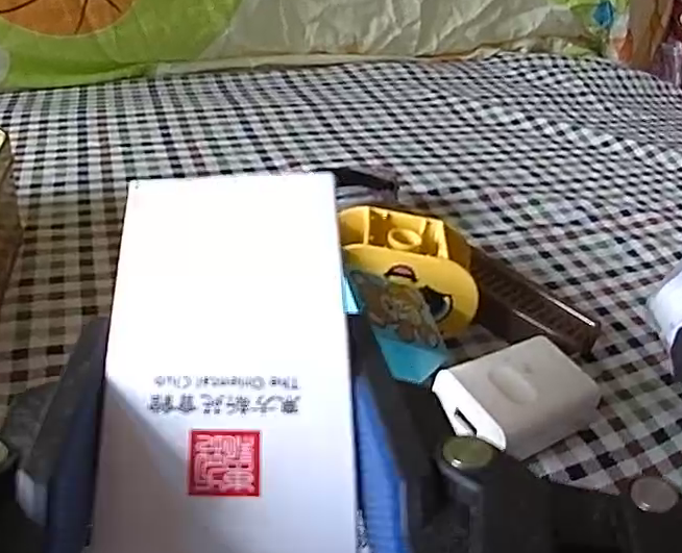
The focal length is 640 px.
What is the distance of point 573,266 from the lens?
0.306m

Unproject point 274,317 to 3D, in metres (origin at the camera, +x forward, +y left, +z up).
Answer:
(0.106, 0.011, -0.007)

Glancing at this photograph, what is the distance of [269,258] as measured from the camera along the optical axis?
0.111 meters

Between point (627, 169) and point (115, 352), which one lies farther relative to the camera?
point (627, 169)

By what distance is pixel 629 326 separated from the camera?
0.878 ft

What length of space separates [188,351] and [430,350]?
113 mm

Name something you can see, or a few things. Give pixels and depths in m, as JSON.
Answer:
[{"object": "white charger", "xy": [515, 393], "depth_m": 0.200}, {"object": "brown bar", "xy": [541, 309], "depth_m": 0.256}, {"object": "white box", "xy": [228, 377], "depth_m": 0.100}]

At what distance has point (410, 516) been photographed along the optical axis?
3.07 inches

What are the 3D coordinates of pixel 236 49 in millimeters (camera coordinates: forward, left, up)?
(490, 83, 184)

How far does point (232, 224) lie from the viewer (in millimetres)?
114

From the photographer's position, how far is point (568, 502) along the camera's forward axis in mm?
83

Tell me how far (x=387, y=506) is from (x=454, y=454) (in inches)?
0.45

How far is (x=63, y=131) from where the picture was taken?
15.26 inches

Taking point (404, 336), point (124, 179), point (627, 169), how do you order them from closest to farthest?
1. point (404, 336)
2. point (124, 179)
3. point (627, 169)

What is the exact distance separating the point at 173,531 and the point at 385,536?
1.20 inches

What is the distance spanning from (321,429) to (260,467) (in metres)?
0.011

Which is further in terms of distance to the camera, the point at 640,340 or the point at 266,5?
the point at 266,5

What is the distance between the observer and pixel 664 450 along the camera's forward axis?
0.675ft
